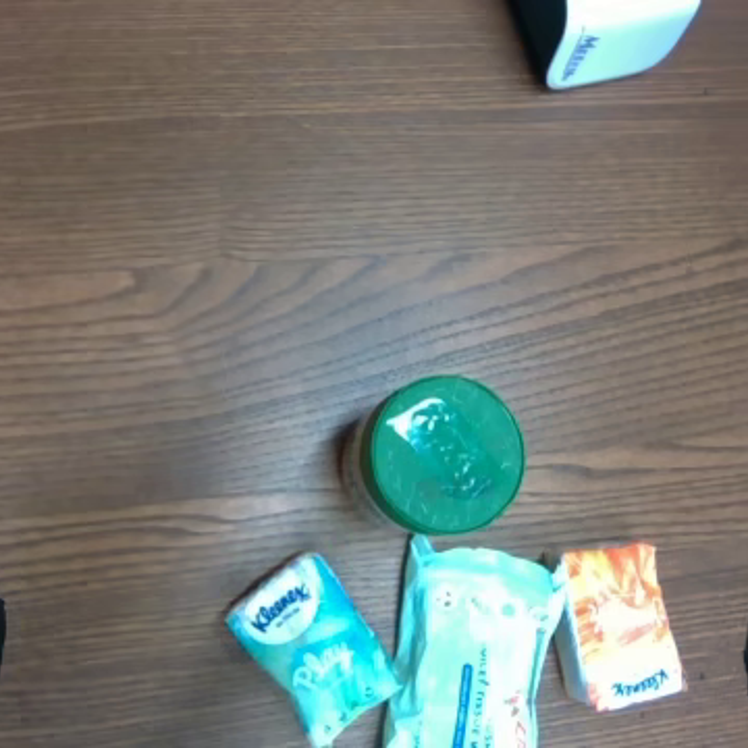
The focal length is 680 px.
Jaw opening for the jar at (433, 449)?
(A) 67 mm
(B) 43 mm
(A) 67 mm
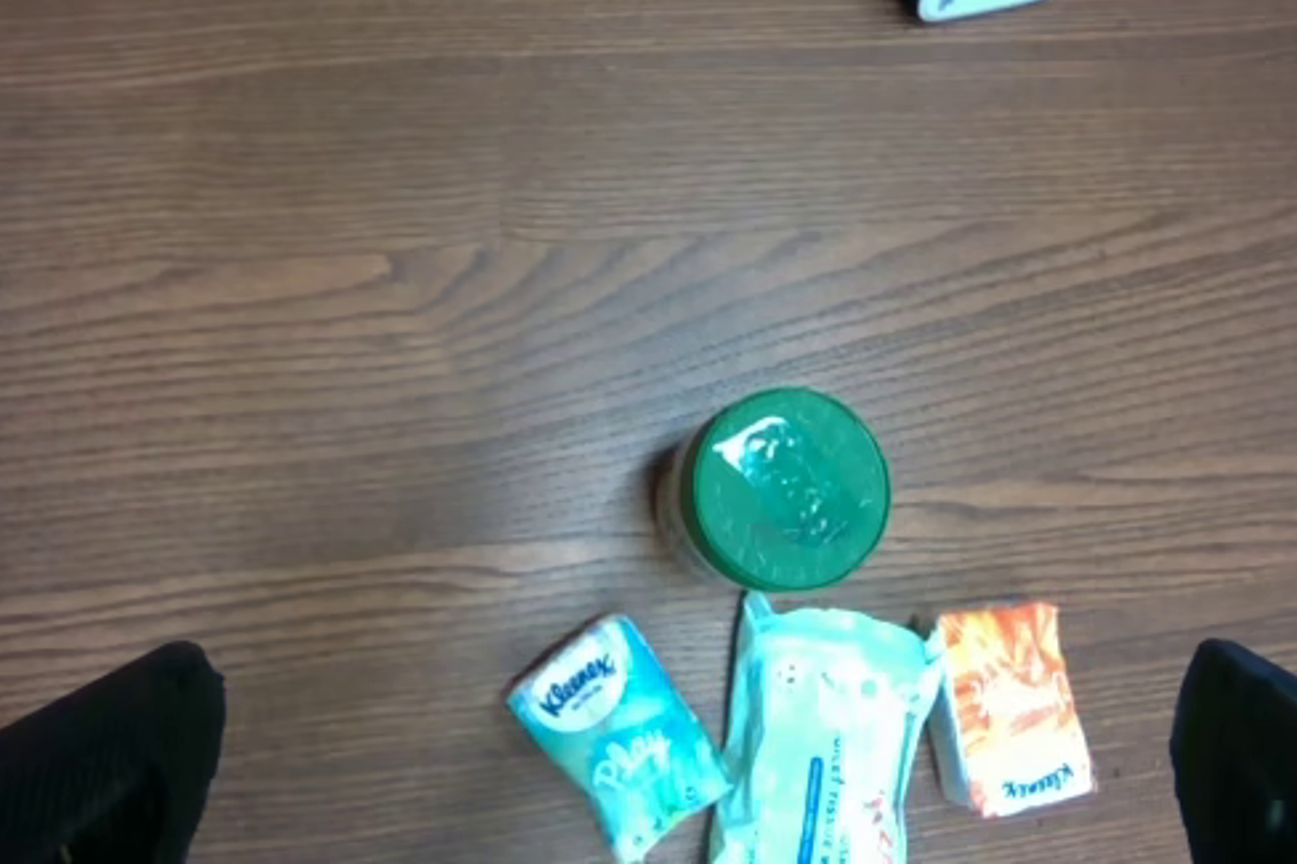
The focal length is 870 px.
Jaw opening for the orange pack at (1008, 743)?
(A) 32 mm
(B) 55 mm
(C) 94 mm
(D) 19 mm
(B) 55 mm
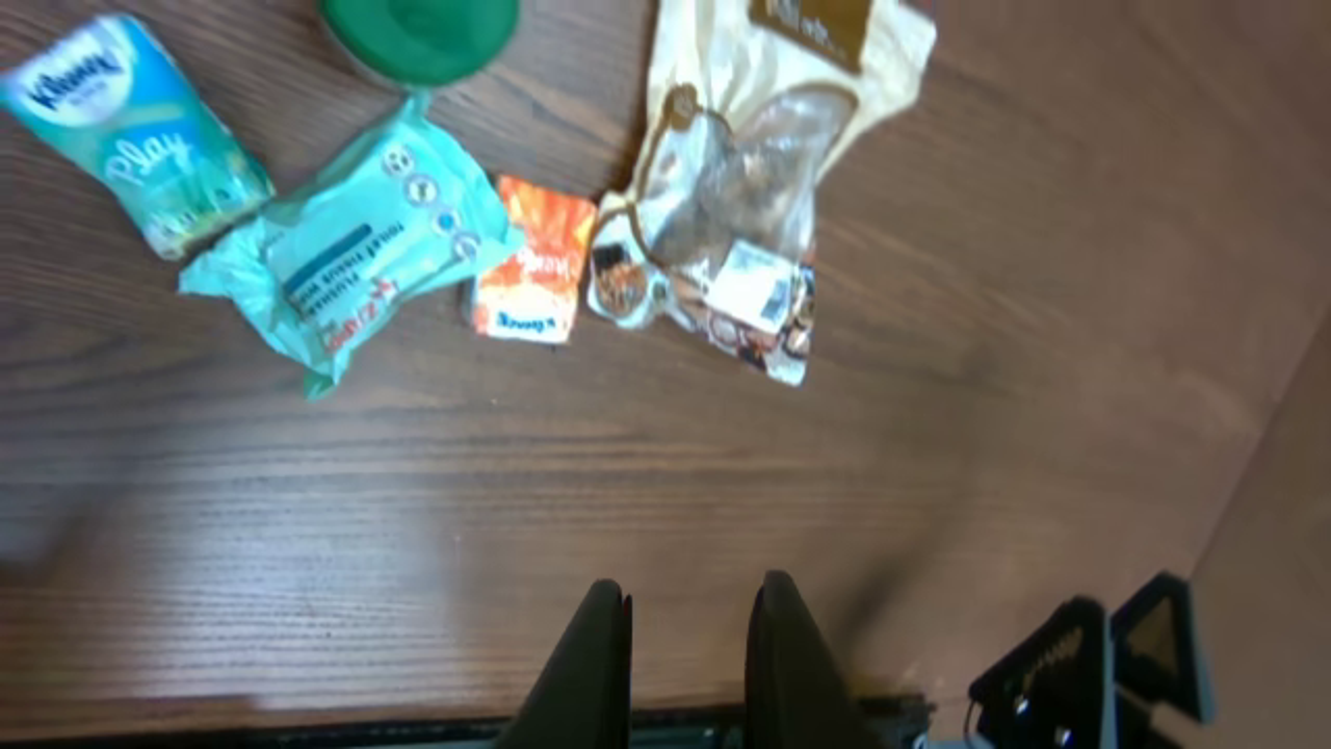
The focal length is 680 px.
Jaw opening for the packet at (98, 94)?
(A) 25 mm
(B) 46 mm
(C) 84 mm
(B) 46 mm
